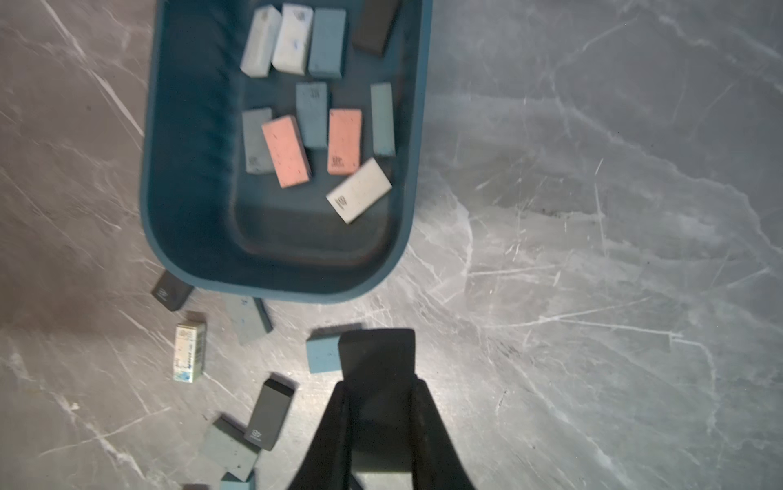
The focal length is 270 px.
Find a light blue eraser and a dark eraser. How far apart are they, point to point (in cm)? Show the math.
Light blue eraser: at (324, 67), depth ~ 21.0 cm
Dark eraser: at (275, 395), depth ~ 21.6 cm
Offset across the image ~ 24.0 cm
Depth offset = 21.6 - 21.0 = 0.6 cm
Distance = sqrt(offset across the image**2 + depth offset**2) = sqrt(24.0**2 + 0.6**2) = 24.0 cm
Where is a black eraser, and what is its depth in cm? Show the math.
Location: (169, 291)
Edge pixels: (157, 282), (185, 301)
Apparent size = sqrt((185 - 157)**2 + (301 - 282)**2) = 34 px
True size ~ 2.7 cm
Distance from the camera = focal length * true size / apparent size = 270 * 2.7 / 34 = 21.4 cm
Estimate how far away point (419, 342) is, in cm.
21.6
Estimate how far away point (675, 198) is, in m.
0.200
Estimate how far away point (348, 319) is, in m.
0.221
